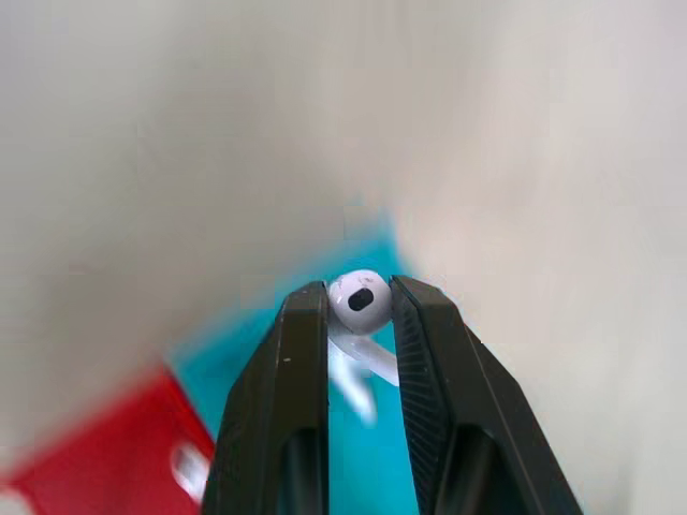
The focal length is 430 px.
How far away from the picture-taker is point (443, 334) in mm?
70

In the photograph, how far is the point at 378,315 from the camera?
0.316ft

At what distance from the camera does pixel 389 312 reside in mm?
97

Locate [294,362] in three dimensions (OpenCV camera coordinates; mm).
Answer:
(-7, 17, 67)

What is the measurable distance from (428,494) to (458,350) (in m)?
0.023

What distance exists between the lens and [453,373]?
0.064 metres

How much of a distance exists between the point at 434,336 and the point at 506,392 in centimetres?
1.3

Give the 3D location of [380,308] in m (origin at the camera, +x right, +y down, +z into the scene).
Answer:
(0.010, 0.012, 0.096)

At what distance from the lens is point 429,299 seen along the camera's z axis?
0.079 m

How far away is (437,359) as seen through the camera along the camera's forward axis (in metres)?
0.066

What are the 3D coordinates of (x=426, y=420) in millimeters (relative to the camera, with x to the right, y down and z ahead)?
(14, 26, 67)

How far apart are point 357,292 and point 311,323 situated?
24 mm

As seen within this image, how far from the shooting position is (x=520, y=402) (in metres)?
0.062

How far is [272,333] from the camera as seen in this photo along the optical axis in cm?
7.4

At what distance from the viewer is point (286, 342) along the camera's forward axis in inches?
2.77
